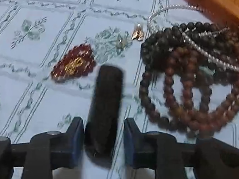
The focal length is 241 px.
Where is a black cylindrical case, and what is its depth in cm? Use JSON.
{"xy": [105, 108], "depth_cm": 15.7}
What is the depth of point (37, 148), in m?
0.086
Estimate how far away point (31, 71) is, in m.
0.210
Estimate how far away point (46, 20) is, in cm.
25.7
